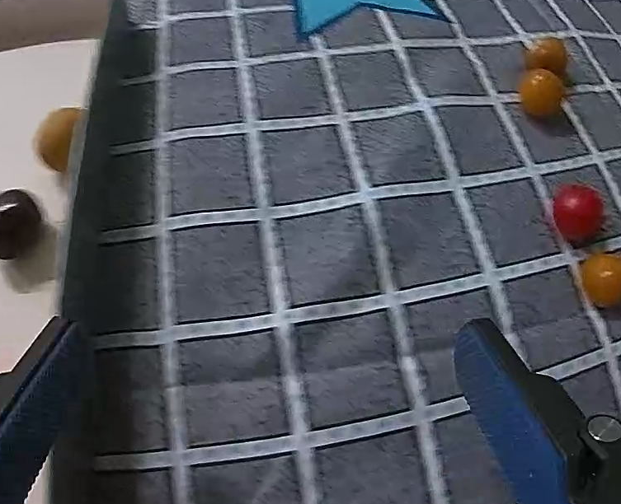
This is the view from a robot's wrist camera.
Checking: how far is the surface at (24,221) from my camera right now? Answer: 16.2 centimeters
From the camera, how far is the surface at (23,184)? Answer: 19.0 centimeters
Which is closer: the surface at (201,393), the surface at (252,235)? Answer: the surface at (201,393)
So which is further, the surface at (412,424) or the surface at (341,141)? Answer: the surface at (341,141)
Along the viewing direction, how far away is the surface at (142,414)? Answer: 15.5 centimeters
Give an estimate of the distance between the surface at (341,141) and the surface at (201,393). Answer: 11.6 centimeters
